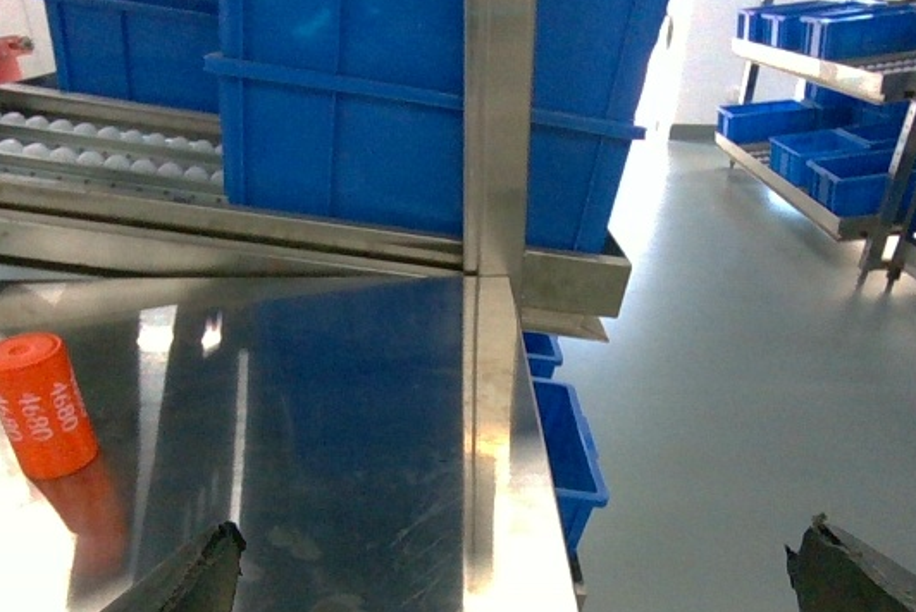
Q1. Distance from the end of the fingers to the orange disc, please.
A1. about 401 mm

